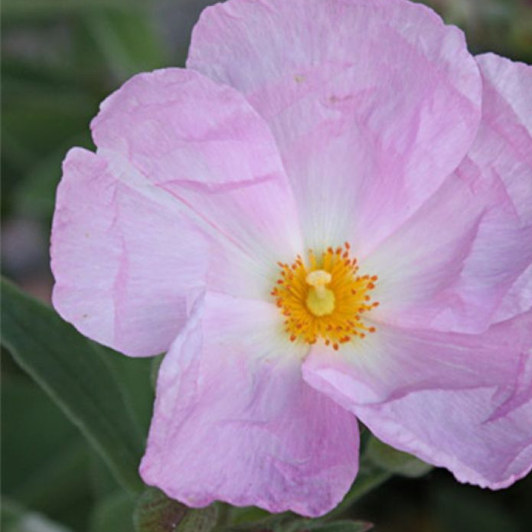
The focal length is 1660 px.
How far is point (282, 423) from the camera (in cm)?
19.8
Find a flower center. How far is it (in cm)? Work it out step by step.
Location: (324, 297)
Opposite edges: (281, 274), (374, 328)
Span in the image = √((374 − 281)² + (328 − 274)²) = 108 px
Actual span ≈ 1.4 cm
Depth = focal length × actual span ÷ span in the image = 1660 × 1.4 ÷ 108 = 21.5 cm
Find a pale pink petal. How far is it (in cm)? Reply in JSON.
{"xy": [348, 98], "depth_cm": 20.7}
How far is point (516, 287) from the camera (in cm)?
19.5
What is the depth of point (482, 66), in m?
0.200
